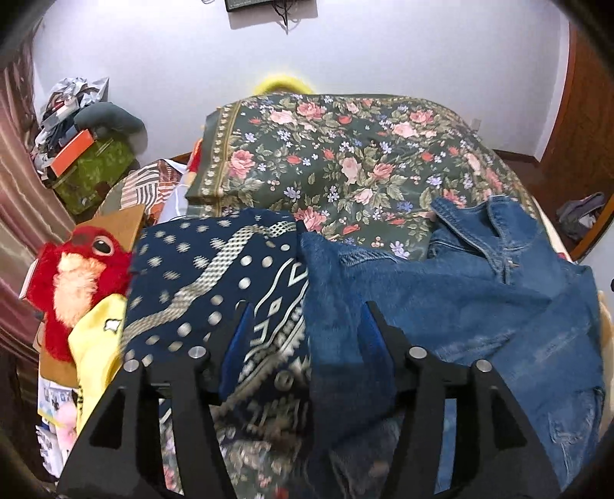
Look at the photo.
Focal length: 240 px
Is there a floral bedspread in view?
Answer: Yes.
